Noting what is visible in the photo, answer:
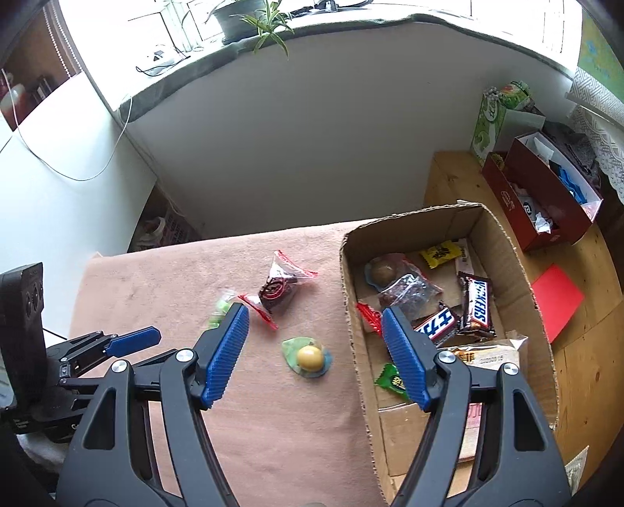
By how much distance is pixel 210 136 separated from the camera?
61.3 cm

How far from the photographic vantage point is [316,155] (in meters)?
0.715

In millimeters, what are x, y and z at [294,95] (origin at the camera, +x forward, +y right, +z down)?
(533, -48, -389)

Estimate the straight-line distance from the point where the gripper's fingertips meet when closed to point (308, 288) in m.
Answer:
0.142

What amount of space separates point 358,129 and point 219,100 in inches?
15.68

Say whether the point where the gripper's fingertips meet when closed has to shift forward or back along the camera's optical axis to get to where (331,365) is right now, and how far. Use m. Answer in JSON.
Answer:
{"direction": "forward", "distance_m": 0.093}

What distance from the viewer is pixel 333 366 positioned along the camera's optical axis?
0.222 metres

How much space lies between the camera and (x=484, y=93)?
46.5 centimetres

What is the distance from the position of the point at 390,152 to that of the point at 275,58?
45.3cm

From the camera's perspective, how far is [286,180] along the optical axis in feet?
2.614

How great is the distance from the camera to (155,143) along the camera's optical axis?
0.598 m

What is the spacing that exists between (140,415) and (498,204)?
0.800m

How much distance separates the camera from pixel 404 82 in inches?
19.39

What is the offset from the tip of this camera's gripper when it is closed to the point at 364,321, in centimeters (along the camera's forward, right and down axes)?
(9.9, 5.0, 3.8)

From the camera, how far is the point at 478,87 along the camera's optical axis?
1.502ft

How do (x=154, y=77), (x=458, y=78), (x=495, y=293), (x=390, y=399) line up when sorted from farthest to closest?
(x=154, y=77), (x=458, y=78), (x=495, y=293), (x=390, y=399)

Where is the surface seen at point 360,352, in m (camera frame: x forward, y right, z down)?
(0.185, 0.040, 0.089)

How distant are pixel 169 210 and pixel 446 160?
3.367 feet

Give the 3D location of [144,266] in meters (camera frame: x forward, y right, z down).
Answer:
(0.338, -0.289, 0.035)

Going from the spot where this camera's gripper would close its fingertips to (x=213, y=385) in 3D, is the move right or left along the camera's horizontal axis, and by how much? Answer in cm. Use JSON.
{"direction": "left", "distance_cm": 3.5}

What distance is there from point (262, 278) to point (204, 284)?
0.086 metres

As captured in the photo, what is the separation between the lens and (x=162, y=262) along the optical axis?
33.4 centimetres

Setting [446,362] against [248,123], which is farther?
[248,123]

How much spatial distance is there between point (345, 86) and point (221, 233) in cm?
80.7

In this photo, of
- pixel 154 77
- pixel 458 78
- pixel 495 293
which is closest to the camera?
pixel 495 293

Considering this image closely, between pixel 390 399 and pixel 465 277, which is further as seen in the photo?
pixel 465 277

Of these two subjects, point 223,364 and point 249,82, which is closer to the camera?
point 223,364
